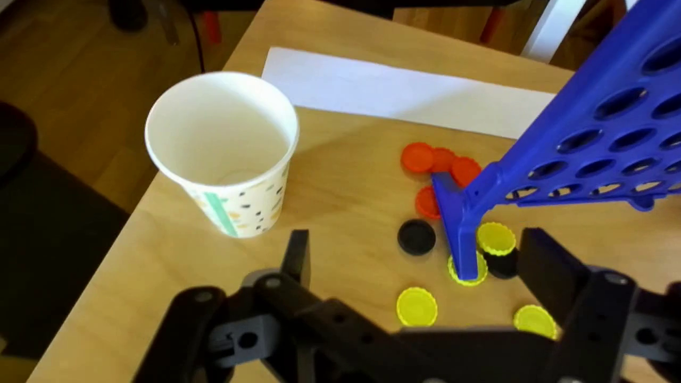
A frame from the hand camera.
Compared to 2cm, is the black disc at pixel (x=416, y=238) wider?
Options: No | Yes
Yes
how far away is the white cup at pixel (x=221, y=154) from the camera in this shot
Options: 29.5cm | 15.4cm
29.5cm
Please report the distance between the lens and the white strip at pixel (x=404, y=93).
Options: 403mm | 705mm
403mm
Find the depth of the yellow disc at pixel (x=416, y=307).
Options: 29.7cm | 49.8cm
29.7cm
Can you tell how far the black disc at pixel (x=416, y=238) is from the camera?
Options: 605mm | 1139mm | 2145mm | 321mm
321mm
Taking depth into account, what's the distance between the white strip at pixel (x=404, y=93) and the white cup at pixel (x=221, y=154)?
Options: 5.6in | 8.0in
8.0in
